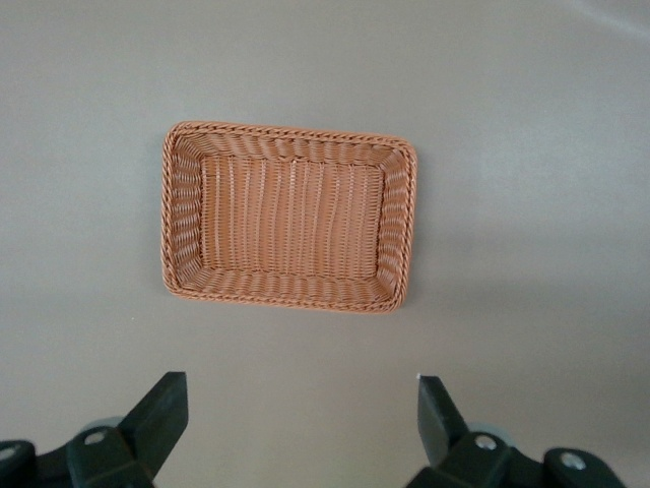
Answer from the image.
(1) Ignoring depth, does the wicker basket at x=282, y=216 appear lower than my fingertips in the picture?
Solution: no
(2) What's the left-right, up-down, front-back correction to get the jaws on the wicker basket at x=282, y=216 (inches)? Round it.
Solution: 2in to the left, then 3in up, then 17in forward
